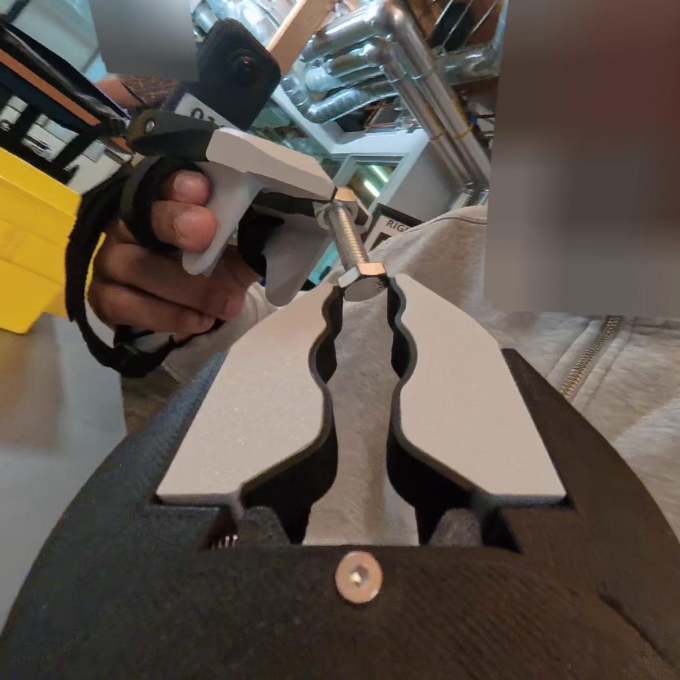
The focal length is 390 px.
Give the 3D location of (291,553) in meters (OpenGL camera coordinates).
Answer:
(-0.006, -0.028, -0.055)

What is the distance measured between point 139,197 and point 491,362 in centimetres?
14.9

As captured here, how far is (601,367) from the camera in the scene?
0.676ft

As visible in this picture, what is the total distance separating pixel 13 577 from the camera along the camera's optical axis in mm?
164

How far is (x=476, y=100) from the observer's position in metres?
2.88

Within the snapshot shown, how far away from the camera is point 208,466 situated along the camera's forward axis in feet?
0.23

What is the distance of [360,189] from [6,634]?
177.77 inches

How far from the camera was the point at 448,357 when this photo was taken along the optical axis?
9.1 centimetres

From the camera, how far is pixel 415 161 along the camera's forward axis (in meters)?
3.17

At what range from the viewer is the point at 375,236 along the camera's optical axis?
100.4cm

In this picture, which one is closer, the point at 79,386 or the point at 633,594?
the point at 633,594

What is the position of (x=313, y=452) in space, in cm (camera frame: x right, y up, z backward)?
(-0.4, -2.0, -7.3)

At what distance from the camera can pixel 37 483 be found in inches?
8.22

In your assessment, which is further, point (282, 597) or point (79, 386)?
point (79, 386)

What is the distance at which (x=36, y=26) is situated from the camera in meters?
4.20

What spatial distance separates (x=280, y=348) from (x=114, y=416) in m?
0.26

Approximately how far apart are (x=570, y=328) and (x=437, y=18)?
3.79 m

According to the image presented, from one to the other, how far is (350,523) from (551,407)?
0.701 feet

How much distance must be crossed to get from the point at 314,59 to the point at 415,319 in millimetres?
3990

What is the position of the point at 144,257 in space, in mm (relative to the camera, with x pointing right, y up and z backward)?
(-91, 40, -187)
